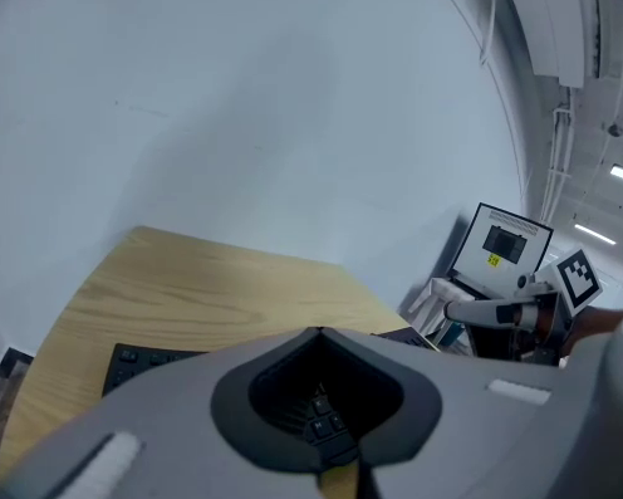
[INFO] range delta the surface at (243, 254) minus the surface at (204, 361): 14 inches.
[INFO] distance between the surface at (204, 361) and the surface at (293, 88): 19 inches.
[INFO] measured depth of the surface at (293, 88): 13 inches.
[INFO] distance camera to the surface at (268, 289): 14 inches.
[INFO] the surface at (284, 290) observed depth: 14 inches.
